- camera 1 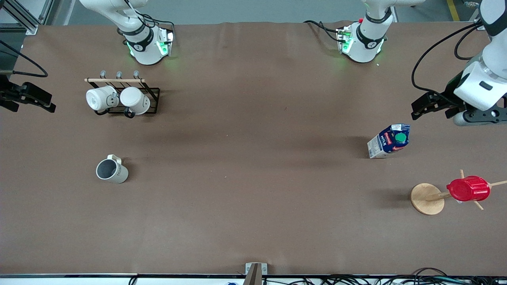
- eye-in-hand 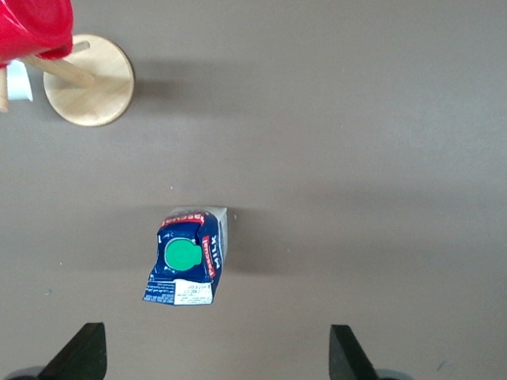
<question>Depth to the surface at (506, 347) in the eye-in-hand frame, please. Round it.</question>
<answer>Around 24 inches.</answer>
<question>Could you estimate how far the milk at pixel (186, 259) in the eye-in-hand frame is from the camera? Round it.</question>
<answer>Around 15 inches.</answer>
